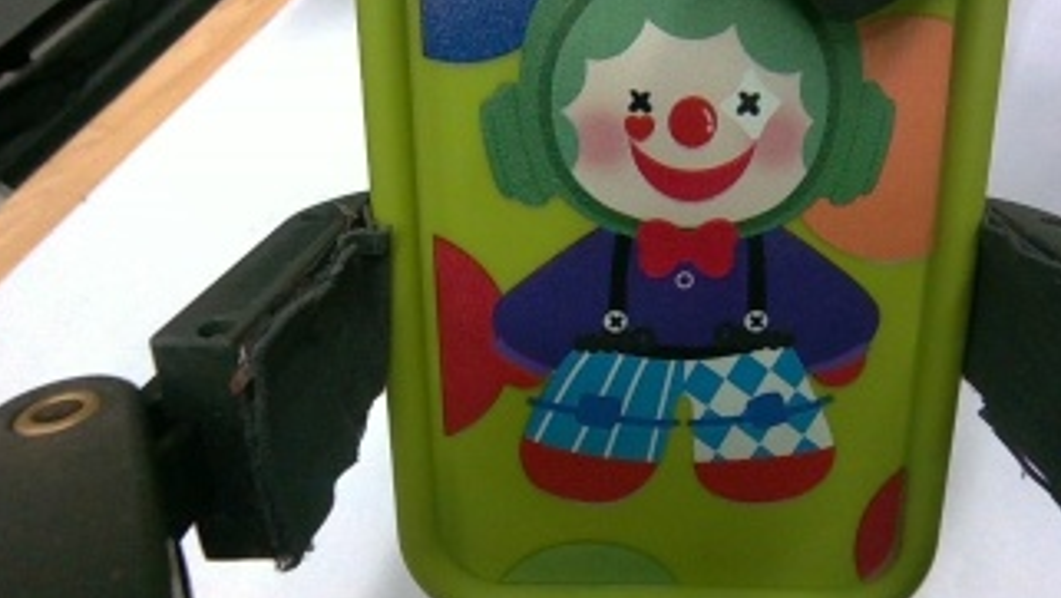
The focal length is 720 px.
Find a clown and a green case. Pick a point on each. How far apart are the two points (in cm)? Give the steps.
Clown: pixel (695, 117), depth ≈ 7.7 cm
Green case: pixel (679, 160), depth ≈ 7.8 cm
Difference across the image ≈ 0.5 cm
Depth difference = 7.8 - 7.7 = 0.1 cm
Straight-line distance = √(difference across the image² + depth difference²) = √(0.5² + 0.1²) = 0.5 cm
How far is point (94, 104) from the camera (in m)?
1.59
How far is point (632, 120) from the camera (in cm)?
7.7
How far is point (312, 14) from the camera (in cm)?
40.0
